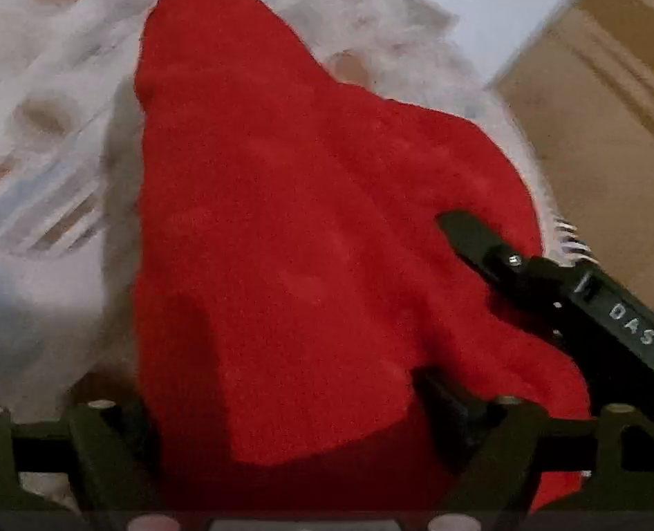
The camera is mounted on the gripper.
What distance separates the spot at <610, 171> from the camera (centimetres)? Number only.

111.0

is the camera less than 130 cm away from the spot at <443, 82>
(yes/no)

yes

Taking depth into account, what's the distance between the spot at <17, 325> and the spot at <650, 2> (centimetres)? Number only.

156.6

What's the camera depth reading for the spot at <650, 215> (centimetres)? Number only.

98.5

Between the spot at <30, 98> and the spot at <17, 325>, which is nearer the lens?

spot at <17, 325>

